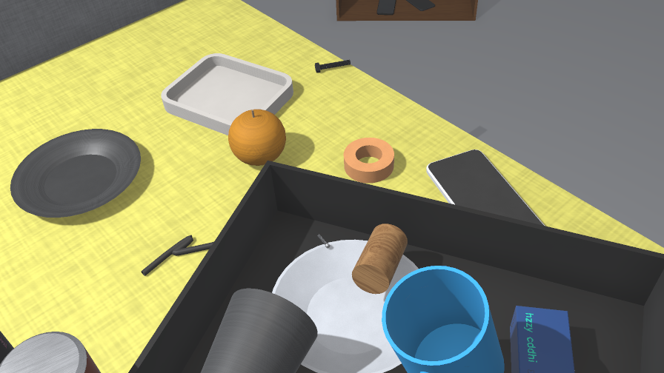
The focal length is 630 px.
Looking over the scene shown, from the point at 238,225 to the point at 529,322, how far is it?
288mm

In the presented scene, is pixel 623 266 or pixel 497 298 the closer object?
pixel 623 266

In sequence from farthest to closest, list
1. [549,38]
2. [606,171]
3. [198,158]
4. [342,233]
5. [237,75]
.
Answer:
[549,38], [606,171], [237,75], [198,158], [342,233]

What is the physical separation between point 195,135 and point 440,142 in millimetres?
317

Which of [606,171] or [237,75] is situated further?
[606,171]

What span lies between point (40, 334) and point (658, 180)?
183.4 cm

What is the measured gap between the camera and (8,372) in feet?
1.49

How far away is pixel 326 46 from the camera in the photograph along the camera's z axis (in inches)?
96.74

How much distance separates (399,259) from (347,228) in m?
0.11

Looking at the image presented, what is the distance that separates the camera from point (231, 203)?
2.398 ft

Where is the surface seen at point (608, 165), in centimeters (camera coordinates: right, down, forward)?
(84.4, -6.5, 192.1)

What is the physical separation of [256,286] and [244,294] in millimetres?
125

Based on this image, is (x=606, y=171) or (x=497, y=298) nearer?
(x=497, y=298)

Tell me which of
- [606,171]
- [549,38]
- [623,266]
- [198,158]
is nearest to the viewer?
[623,266]

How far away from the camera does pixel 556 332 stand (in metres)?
0.55

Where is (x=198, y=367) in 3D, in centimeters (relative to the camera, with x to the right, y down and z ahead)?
(-12.4, 16.8, 58.2)

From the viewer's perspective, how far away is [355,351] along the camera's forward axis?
581mm

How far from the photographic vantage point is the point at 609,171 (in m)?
1.90

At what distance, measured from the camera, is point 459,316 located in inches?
21.34

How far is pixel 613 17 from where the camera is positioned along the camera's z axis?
2500mm

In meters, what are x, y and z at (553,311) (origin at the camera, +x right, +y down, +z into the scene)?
(0.198, 0.112, 0.561)

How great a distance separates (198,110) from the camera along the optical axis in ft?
2.71

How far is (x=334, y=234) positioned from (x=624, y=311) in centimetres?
29.7
